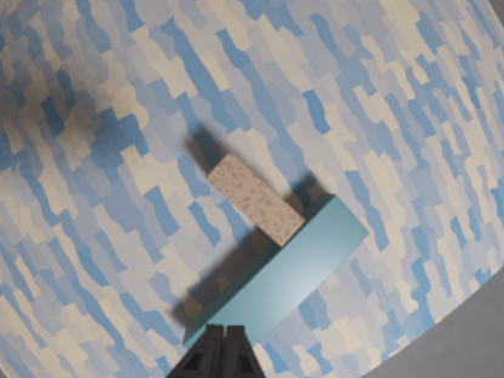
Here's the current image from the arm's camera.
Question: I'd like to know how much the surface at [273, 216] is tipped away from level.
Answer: 0 deg

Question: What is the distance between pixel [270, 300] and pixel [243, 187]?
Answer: 3.2 inches

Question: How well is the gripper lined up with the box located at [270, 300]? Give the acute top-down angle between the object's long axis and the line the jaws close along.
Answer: 46 deg

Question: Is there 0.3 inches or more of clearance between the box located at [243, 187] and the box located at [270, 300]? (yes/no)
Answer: no

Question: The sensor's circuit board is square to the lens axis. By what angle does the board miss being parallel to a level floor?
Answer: 5 deg

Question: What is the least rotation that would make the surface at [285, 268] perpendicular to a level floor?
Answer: 90 deg

